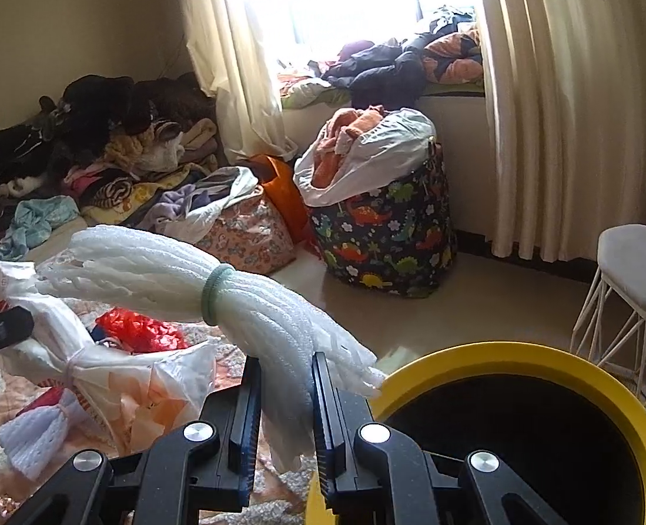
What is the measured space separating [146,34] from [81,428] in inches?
108.81

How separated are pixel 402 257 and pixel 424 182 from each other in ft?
0.840

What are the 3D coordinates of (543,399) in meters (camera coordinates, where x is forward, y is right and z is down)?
(0.276, 0.211, 0.125)

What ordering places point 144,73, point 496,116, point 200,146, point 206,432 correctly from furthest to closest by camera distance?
point 144,73, point 200,146, point 496,116, point 206,432

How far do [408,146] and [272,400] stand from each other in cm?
106.2

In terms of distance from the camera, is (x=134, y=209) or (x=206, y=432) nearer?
(x=206, y=432)

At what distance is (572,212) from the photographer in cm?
100.4

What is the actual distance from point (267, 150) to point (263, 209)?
391 mm

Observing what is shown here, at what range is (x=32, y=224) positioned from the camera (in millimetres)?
1036

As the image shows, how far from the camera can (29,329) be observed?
12.3 centimetres

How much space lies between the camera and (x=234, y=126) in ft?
5.637

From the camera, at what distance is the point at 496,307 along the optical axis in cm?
114.9

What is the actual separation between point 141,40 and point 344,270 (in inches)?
88.65

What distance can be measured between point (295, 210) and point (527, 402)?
5.003 ft

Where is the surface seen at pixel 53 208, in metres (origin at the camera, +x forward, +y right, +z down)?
(1.158, -1.088, -0.234)

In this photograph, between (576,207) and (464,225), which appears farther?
(464,225)

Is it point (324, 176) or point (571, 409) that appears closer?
point (571, 409)

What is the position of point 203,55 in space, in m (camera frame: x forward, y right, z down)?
(1.704, -0.637, -1.171)

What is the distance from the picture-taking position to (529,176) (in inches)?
39.76

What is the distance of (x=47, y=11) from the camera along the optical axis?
1.418 meters

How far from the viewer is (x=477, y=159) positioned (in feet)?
4.001

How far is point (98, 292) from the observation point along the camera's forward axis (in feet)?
0.370

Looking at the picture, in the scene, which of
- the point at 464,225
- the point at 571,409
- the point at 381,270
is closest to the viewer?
the point at 571,409
